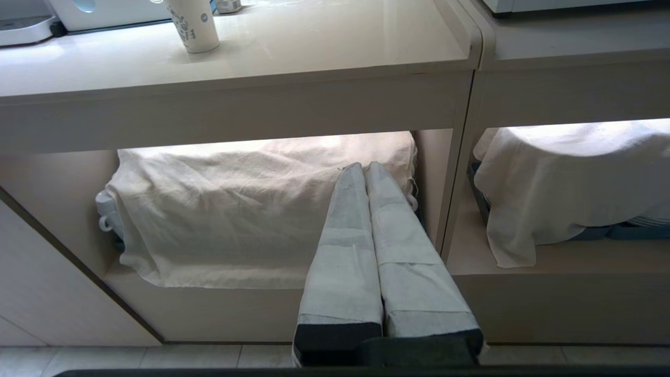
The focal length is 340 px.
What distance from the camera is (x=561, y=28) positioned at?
45.6 cm

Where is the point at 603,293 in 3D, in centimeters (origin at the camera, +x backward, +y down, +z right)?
(-78.8, 23.6, 62.3)

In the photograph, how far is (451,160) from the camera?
0.538 m

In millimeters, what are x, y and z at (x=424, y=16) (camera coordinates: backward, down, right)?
(-540, -280, 141)

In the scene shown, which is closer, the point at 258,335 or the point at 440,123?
the point at 440,123

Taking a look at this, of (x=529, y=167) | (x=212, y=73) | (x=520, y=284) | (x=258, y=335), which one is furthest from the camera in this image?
(x=258, y=335)

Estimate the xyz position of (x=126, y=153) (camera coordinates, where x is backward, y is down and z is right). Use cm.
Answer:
(-86.2, -10.0, -53.6)

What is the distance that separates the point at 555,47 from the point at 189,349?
1.231 metres

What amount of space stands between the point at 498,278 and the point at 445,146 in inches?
15.37

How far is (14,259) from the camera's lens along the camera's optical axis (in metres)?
0.763

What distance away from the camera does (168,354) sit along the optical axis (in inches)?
43.36

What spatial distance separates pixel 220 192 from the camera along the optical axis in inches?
30.78

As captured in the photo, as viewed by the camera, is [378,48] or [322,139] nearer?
[378,48]

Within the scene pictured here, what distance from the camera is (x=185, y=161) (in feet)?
2.691

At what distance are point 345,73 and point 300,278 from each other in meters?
0.514

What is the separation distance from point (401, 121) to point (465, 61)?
0.113m

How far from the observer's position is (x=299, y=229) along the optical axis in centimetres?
77.8

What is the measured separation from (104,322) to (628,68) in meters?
1.300

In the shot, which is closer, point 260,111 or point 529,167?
point 260,111

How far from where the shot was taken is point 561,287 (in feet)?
2.554

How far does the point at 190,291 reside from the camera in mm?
854

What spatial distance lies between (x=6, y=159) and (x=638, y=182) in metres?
1.216

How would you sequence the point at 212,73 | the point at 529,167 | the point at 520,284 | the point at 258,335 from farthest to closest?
the point at 258,335 > the point at 520,284 > the point at 529,167 > the point at 212,73
